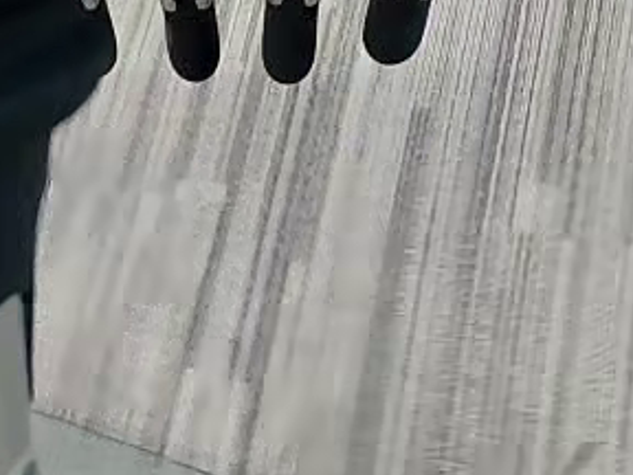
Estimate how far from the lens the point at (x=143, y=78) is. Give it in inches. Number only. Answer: 31.9
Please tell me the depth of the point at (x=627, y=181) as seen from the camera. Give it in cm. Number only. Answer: 60.8
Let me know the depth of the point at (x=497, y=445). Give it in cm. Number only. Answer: 58.2
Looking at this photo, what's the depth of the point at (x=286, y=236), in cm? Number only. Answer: 68.1
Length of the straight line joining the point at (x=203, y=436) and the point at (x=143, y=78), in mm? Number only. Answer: 424
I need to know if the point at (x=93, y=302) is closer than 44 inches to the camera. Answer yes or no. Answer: yes
